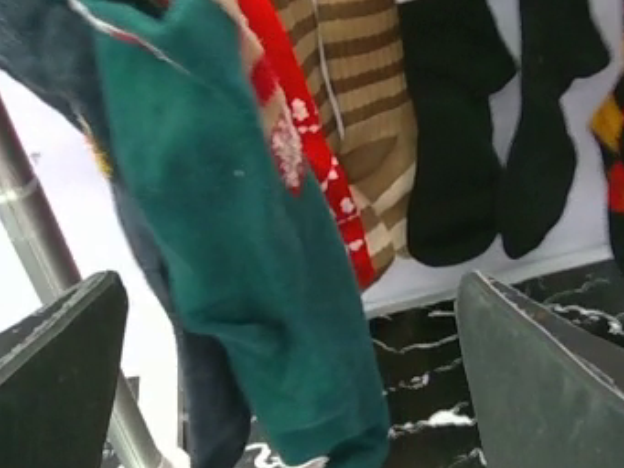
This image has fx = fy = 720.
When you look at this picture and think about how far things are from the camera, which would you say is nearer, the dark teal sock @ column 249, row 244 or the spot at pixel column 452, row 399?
dark teal sock @ column 249, row 244
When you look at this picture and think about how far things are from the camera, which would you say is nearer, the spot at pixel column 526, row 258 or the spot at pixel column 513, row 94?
spot at pixel column 513, row 94
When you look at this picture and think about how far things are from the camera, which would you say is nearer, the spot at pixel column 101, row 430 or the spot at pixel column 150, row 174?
spot at pixel column 101, row 430
